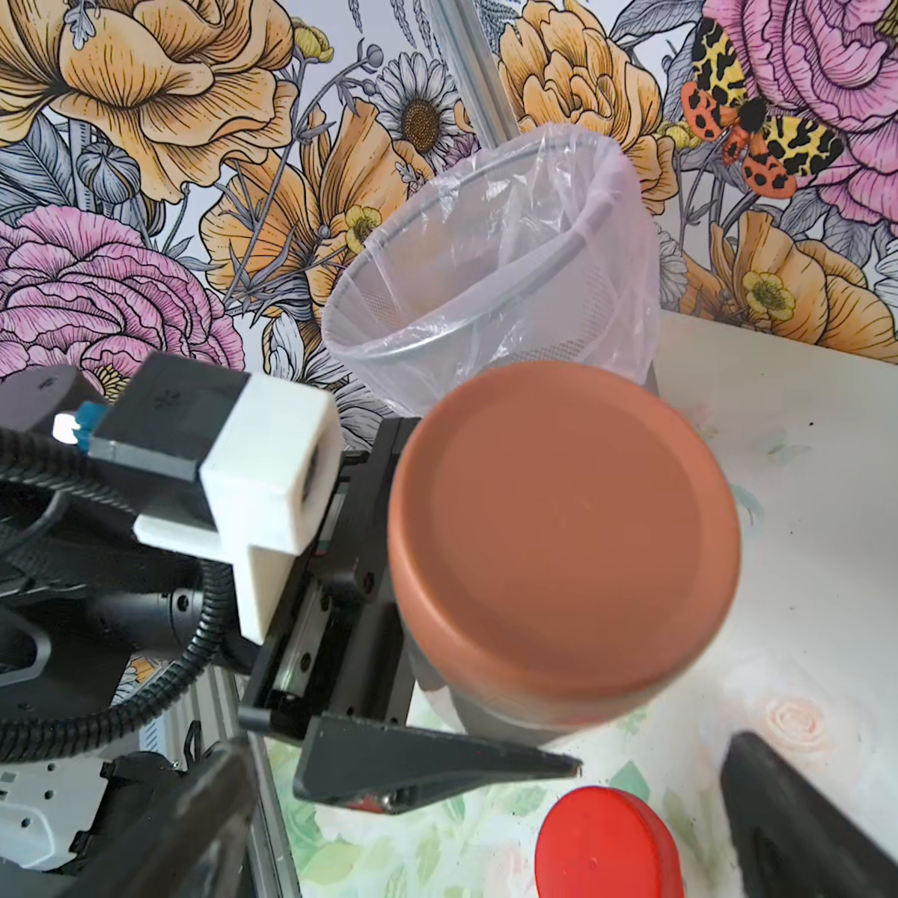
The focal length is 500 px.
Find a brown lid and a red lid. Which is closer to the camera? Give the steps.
Brown lid: at (564, 531), depth ≈ 10.0 cm
Red lid: at (604, 843), depth ≈ 25.0 cm
Comparison: 10.0 < 25.0
Answer: brown lid
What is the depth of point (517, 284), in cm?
29.9
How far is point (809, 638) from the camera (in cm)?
37.8
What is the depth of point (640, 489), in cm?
10.5
